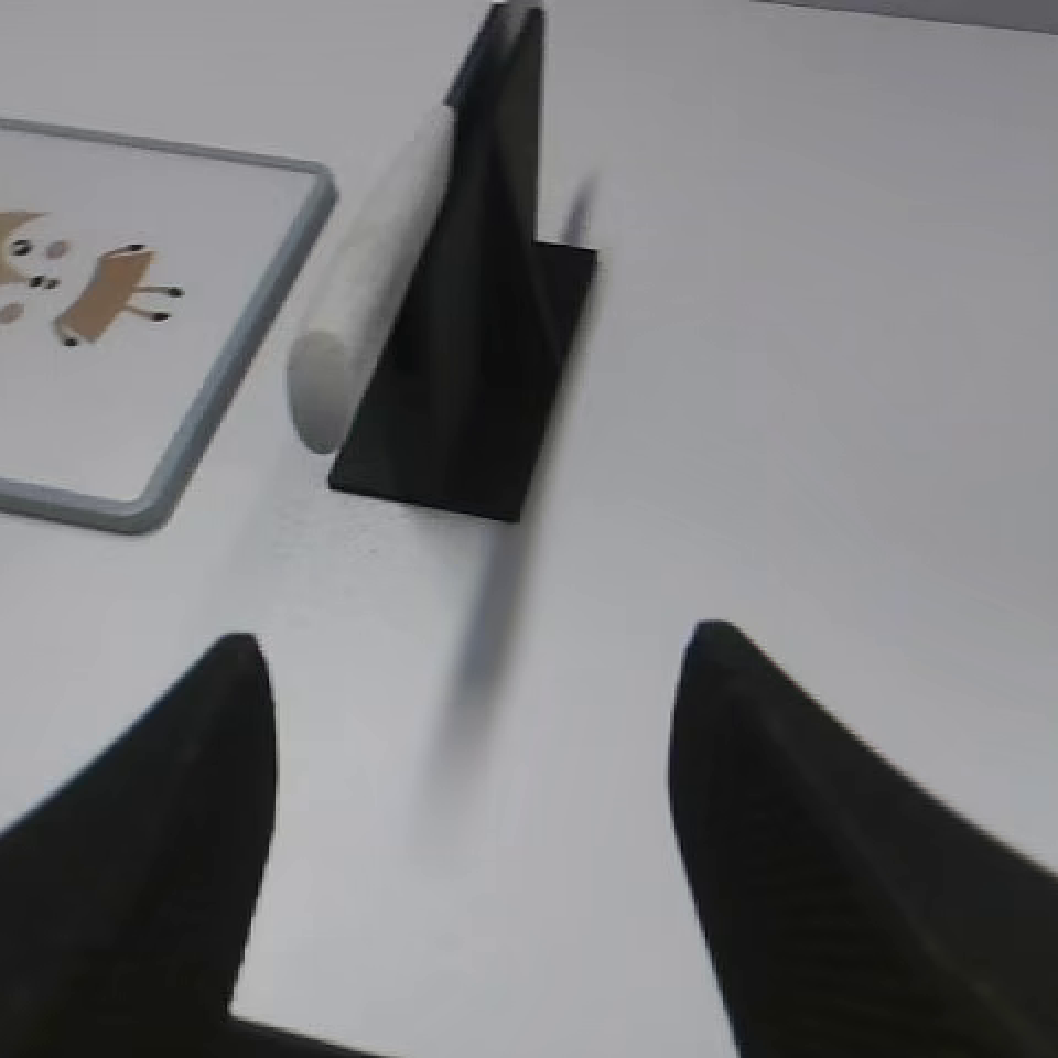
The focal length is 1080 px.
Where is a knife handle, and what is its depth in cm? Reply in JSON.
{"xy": [364, 289], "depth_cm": 27.5}
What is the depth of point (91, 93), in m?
0.584
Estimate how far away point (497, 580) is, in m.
0.401
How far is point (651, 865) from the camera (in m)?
0.339
